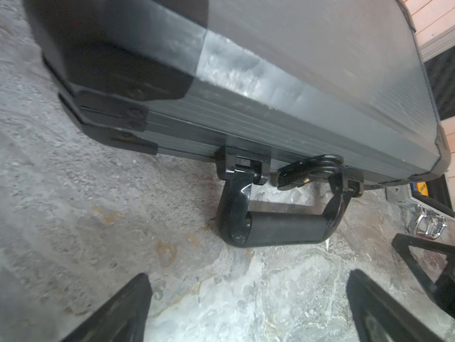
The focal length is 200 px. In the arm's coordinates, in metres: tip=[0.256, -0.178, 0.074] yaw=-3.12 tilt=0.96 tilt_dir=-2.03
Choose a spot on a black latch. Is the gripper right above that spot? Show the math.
Black latch: pixel (306, 172)
Spot straight below the gripper: (202, 268)
Error right in the picture ≈ 0.057 m
Error up in the picture ≈ 0.063 m
Picture right, in the arm's axes = (cos(yaw), sin(yaw)) = (cos(-3.12), sin(-3.12)) = (-1.000, -0.022)
Picture up, in the arm's axes = (-sin(yaw), cos(yaw)) = (0.022, -1.000)
Move = error right * picture right + error up * picture up = 0.057 * (-1.000, -0.022) + 0.063 * (0.022, -1.000) = (-0.056, -0.064) m
New position = tip + move = (0.256, -0.178) + (-0.056, -0.064) = (0.200, -0.242) m
Length of the move = sqrt((-0.056)^2 + (-0.064)^2) = 0.085 m
Lined up (within 0.02 m)? 0.085 >= 0.02, so no
